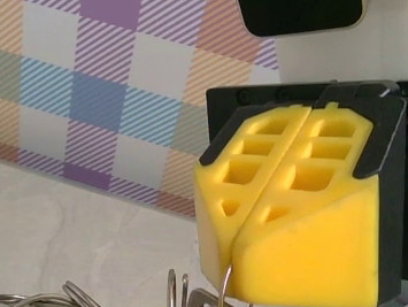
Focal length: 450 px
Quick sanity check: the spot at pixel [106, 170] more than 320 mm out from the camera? yep
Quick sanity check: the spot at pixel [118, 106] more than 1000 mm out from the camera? nope
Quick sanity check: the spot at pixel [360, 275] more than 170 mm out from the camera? nope
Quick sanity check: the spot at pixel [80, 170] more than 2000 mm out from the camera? nope
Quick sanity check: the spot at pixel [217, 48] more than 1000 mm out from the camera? nope
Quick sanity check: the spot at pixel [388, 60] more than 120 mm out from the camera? yep
